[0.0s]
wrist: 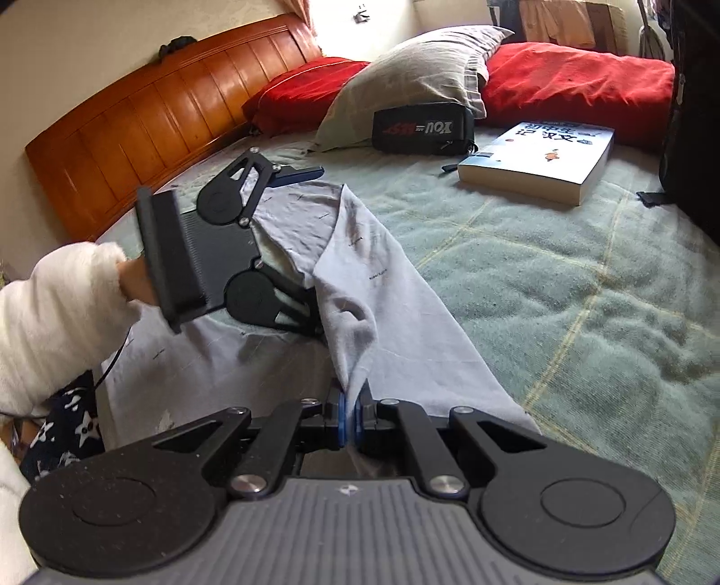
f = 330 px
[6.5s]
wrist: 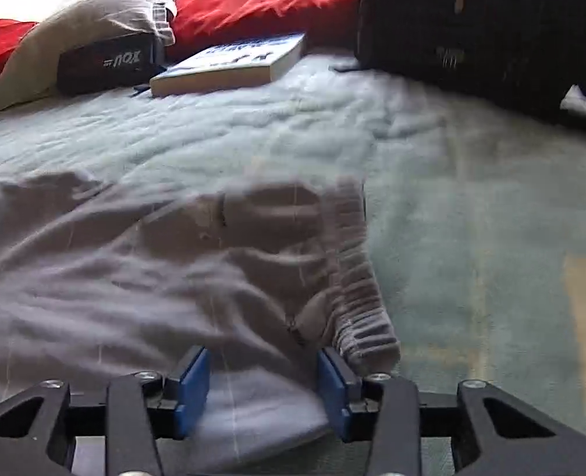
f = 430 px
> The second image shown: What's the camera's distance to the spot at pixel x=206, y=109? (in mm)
About 454 millimeters.
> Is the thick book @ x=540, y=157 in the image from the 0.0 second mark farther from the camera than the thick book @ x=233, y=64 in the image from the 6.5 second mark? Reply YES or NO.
NO.
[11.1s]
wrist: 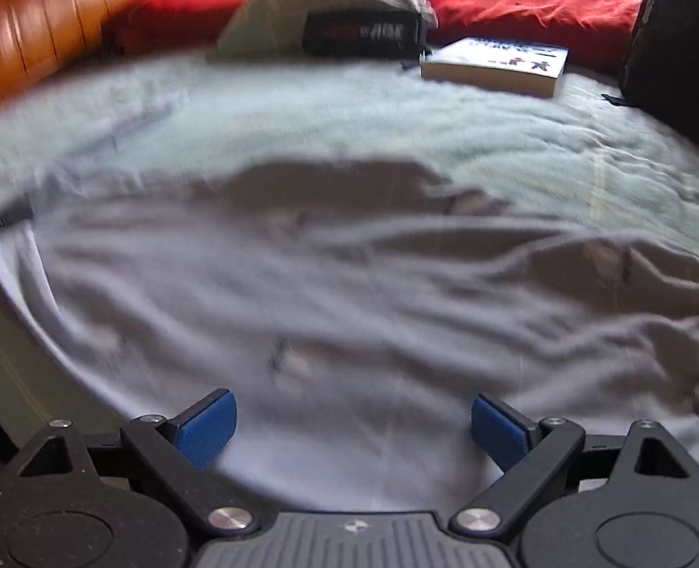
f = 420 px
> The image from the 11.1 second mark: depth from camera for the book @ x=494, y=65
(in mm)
About 472 millimeters.
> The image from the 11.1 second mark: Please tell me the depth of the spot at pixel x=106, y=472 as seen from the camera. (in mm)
About 78 millimeters.
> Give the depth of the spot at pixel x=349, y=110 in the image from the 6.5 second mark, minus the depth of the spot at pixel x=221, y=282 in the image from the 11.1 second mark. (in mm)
212 millimeters.
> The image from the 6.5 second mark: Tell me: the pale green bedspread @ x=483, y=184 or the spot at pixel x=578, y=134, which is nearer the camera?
The pale green bedspread @ x=483, y=184.
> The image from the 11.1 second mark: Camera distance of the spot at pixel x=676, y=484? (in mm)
About 51 millimeters.
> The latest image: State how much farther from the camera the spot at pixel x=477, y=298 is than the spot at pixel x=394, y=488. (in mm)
About 55 millimeters.
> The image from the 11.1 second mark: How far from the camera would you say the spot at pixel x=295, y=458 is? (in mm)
About 146 millimeters.
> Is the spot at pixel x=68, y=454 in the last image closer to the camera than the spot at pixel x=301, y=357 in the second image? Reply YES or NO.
YES.
